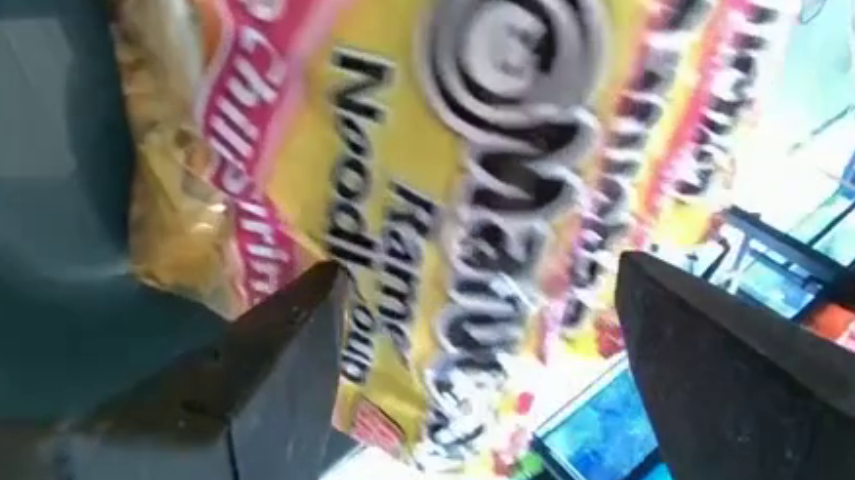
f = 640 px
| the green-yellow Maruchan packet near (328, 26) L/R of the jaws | left |
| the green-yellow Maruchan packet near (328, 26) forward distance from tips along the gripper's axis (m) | 0.007 |
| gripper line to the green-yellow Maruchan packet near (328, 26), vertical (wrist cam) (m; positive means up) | +0.044 |
